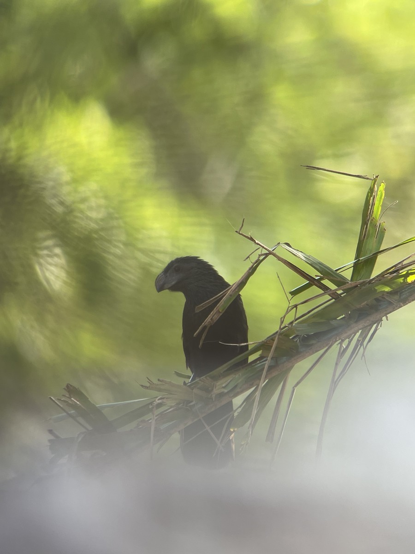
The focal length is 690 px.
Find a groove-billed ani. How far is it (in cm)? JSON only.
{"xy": [207, 354], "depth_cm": 92.2}
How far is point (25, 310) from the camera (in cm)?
111.7
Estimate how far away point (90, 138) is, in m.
1.082
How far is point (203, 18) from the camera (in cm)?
103.4
